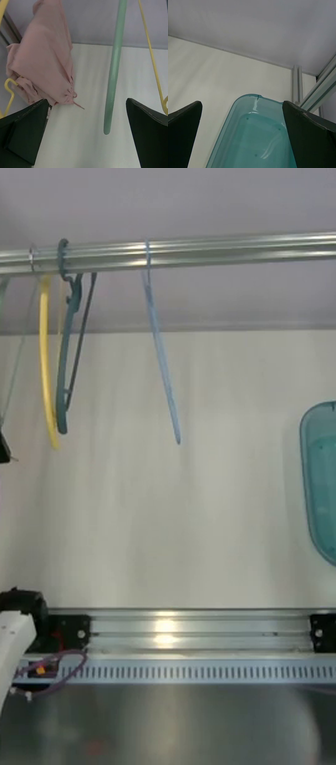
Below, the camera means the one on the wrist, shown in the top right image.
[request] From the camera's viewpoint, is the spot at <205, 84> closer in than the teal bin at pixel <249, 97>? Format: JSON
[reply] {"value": false}
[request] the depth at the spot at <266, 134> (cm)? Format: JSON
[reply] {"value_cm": 50.4}
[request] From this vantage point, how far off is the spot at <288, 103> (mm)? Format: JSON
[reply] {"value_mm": 136}
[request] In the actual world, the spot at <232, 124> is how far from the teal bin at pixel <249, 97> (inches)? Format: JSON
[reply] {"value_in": 4.4}
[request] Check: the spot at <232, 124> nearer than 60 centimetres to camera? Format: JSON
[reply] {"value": true}
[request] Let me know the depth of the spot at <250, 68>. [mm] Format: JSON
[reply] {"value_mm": 707}
